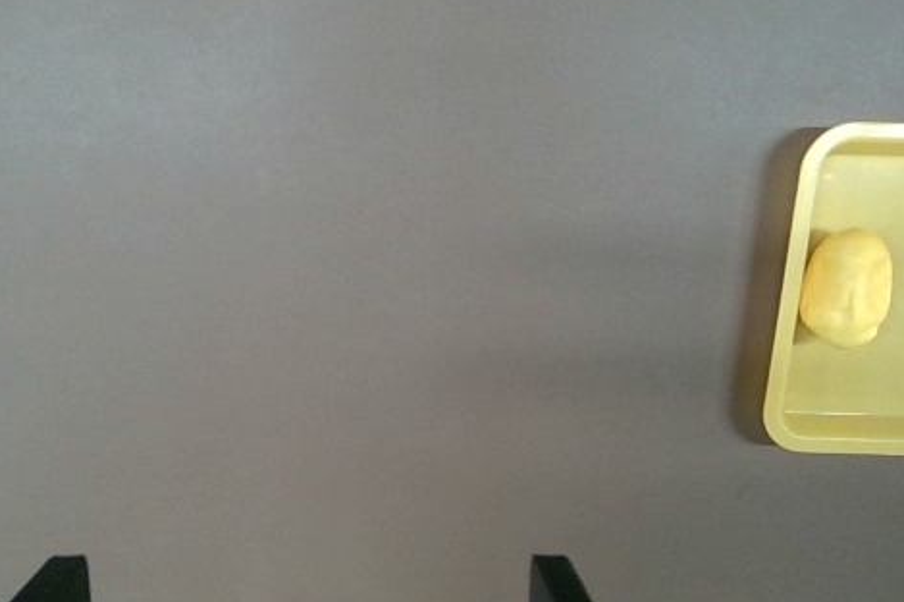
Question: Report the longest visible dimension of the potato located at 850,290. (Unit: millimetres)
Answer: 92 millimetres

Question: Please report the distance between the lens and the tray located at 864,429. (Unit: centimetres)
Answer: 61.5 centimetres

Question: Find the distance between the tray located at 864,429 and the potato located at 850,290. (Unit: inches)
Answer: 5.5 inches

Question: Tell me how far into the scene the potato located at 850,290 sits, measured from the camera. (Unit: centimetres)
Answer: 55.2 centimetres

